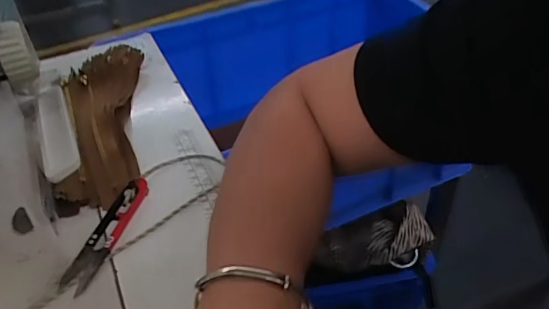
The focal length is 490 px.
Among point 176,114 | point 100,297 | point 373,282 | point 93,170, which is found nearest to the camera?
point 100,297

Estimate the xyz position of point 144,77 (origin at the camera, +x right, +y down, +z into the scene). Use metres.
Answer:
(-0.142, -0.084, 0.537)

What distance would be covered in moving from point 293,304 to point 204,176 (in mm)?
179

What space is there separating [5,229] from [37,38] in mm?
2236

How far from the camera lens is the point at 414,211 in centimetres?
81.5

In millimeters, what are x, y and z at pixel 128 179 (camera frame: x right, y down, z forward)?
(-119, 21, 403)

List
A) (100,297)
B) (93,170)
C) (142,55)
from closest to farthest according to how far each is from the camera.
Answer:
(100,297) → (93,170) → (142,55)

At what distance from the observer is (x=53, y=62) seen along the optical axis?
55.7 cm

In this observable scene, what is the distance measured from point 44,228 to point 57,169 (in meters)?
0.04

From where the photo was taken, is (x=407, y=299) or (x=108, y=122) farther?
(x=407, y=299)

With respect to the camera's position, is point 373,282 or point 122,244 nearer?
point 122,244

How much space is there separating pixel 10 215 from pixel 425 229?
2.137 ft

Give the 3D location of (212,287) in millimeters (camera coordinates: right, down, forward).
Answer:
(-33, 70, 259)

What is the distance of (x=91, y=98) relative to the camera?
1.576ft

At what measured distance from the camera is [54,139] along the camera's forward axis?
13.86 inches

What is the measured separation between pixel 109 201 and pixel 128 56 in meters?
0.18

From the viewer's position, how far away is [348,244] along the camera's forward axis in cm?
81.8

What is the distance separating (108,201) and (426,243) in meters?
0.57

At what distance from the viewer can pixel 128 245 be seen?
35.9 cm

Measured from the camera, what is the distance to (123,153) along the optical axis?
416 millimetres

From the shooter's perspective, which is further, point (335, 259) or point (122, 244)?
point (335, 259)

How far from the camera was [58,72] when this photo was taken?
53.2cm

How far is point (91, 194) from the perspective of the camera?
0.40 metres
